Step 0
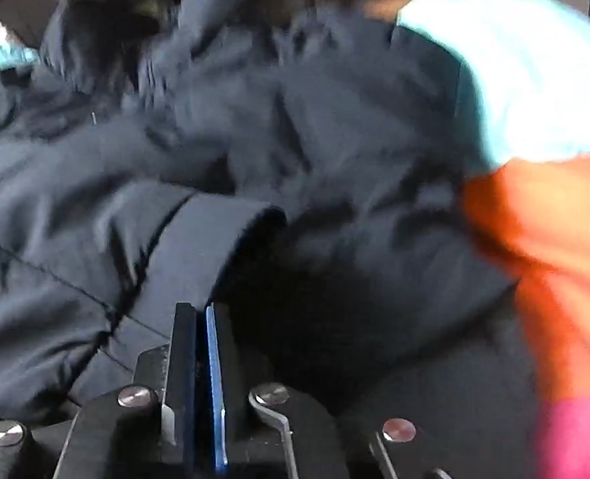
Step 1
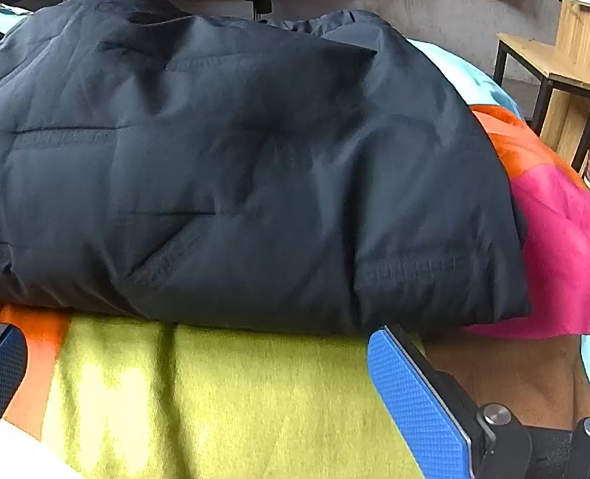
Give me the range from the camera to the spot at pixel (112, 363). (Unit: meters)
0.208 m
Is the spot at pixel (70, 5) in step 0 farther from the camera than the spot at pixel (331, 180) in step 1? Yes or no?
Yes
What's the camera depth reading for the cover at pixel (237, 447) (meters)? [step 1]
0.186 m
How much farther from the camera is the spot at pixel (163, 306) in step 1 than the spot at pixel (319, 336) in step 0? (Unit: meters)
0.030 m
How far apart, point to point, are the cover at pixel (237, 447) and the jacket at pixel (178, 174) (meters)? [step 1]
0.137 m
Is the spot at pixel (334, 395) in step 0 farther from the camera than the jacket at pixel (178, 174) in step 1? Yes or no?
No
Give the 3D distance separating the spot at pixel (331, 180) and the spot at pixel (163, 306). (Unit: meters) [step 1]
0.101 m
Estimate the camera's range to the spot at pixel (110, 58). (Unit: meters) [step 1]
0.202 m
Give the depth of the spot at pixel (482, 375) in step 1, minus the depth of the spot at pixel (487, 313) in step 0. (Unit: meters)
0.066 m
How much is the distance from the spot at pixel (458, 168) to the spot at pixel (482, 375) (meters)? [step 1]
0.126 m
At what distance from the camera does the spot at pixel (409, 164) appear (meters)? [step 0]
0.208 m
